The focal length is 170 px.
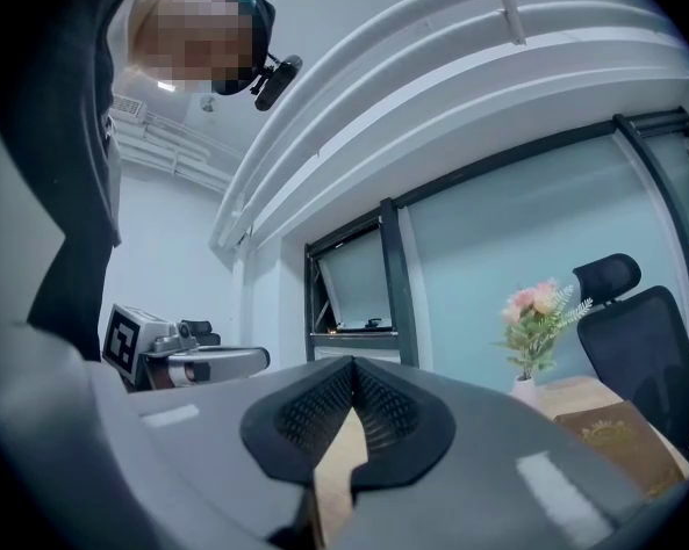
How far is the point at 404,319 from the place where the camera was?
90.1 cm

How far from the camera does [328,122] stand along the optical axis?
0.75 metres

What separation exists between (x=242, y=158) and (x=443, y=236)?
2.58 m

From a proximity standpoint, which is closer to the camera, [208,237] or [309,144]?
[309,144]

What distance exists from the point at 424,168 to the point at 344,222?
721 mm

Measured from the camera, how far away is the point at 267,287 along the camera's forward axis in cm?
160.7

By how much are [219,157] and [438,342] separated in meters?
3.13

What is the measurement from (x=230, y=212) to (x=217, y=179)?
0.98 meters

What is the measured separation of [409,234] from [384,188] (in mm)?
335

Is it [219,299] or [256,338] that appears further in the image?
[219,299]

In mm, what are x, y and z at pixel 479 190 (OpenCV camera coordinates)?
(760, -482, 781)

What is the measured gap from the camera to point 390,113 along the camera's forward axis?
711mm

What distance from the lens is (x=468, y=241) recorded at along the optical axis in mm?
810

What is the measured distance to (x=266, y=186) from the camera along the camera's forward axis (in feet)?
3.83

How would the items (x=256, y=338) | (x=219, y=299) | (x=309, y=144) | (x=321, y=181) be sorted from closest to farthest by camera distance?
(x=309, y=144)
(x=321, y=181)
(x=256, y=338)
(x=219, y=299)

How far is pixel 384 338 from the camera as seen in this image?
3.310 ft

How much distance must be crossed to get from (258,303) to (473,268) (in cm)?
186.3

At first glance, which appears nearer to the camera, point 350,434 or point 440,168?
point 350,434

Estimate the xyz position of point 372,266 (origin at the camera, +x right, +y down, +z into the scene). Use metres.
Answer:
(0.216, -0.068, 1.346)

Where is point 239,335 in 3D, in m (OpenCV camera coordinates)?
(-1.087, 0.630, 1.640)

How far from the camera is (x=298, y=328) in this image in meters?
1.47

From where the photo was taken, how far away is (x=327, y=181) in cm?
118.5

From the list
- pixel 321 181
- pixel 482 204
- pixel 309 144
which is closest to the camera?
pixel 482 204
